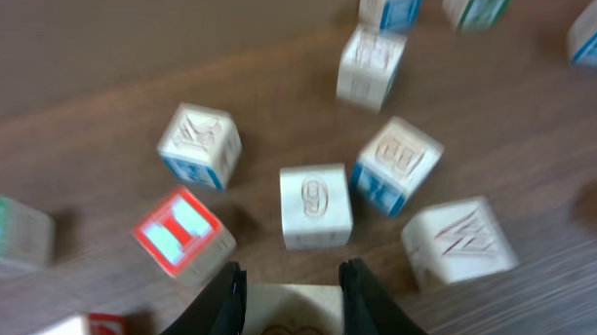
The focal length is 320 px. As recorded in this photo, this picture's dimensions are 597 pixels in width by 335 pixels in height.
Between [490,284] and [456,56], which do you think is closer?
[490,284]

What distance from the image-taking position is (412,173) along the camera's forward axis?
0.148 m

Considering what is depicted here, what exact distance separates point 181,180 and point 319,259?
3.55 inches

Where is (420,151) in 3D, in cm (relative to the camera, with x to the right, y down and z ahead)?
(5.8, -0.8, 15.2)

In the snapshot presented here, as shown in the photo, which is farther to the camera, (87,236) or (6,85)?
(6,85)

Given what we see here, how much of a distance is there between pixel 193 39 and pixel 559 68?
0.250m

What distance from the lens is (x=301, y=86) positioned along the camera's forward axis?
21.5 centimetres

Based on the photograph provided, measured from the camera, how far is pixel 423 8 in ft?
0.814

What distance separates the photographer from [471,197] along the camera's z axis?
17.3 cm

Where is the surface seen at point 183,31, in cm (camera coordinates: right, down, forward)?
(-7.7, -9.2, 21.0)

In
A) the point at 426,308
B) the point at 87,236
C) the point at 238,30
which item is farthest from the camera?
the point at 238,30

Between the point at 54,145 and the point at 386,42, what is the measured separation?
0.718 feet

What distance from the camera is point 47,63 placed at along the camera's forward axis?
0.199m

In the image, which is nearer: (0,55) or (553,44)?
(0,55)

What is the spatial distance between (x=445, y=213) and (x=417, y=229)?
0.044ft

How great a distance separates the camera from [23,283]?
15.9 centimetres

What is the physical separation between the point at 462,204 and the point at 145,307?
15.6cm

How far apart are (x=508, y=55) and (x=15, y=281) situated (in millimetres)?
331

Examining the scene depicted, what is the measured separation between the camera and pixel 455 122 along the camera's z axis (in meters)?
0.197

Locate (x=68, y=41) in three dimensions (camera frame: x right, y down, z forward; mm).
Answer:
(-144, -79, 194)

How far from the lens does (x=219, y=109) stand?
20.8 cm

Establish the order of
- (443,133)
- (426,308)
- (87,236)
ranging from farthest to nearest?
1. (443,133)
2. (87,236)
3. (426,308)

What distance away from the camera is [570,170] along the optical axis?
179 mm
